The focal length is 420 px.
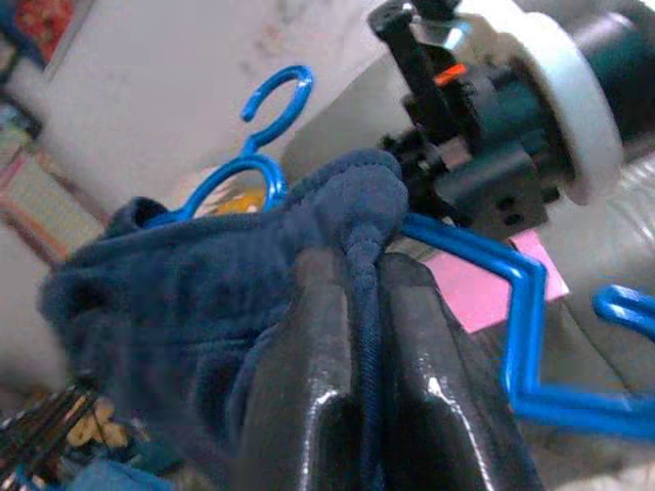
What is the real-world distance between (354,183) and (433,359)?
0.188ft

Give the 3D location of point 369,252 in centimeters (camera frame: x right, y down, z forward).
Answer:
(0.9, 0.1, 9.0)

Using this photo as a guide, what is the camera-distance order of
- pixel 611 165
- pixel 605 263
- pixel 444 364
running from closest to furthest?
1. pixel 444 364
2. pixel 611 165
3. pixel 605 263

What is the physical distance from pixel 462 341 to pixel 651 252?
2.635 feet

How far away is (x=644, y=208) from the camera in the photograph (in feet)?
2.409

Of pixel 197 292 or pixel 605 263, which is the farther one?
pixel 605 263

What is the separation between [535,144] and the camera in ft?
0.430

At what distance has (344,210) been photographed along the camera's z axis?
10.4 cm

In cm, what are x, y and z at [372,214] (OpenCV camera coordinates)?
(1.0, -0.8, 10.0)

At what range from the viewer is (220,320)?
12.4cm

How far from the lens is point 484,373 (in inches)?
2.42

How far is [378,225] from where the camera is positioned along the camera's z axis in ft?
0.327

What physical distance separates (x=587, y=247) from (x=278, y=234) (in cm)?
80.5

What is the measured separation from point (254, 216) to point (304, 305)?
0.223 ft

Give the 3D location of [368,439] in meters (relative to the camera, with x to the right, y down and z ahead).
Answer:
(0.006, 0.031, 0.066)

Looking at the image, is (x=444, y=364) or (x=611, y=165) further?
(x=611, y=165)

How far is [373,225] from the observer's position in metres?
0.100

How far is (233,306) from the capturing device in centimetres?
12.3

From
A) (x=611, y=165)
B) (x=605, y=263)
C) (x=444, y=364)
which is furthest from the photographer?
(x=605, y=263)

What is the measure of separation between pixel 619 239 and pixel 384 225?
0.799 m

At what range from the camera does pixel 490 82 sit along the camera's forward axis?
13.3cm
